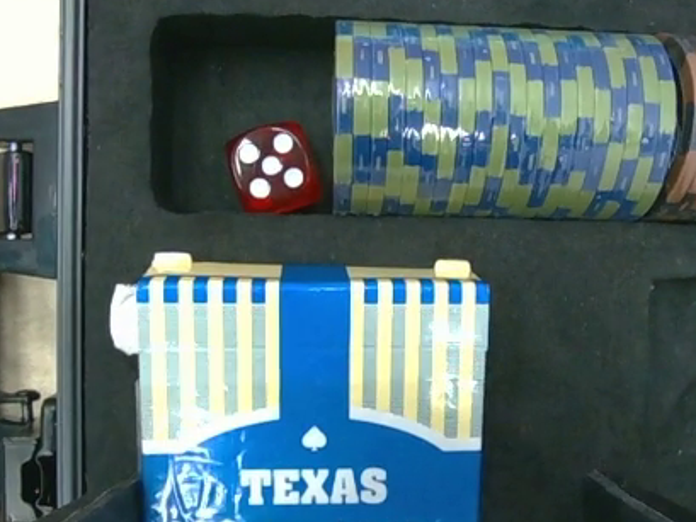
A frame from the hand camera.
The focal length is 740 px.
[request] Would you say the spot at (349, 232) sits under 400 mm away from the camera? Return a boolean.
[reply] true
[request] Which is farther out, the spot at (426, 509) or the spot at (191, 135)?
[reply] the spot at (191, 135)
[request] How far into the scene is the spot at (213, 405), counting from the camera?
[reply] around 138 mm
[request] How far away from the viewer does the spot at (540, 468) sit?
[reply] around 157 mm
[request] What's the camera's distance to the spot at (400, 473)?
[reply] around 141 mm
